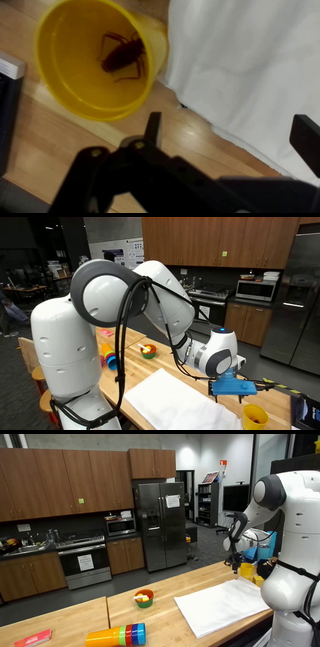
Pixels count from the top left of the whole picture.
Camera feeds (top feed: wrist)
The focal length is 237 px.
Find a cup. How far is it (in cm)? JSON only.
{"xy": [84, 82], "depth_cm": 20.8}
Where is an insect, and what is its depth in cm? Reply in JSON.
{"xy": [122, 57], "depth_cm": 24.8}
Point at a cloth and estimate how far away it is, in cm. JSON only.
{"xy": [268, 61], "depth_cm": 25.8}
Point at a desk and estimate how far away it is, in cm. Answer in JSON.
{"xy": [187, 142], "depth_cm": 31.6}
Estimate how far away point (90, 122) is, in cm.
33.4
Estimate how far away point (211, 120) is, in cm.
28.7
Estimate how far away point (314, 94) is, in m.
0.263
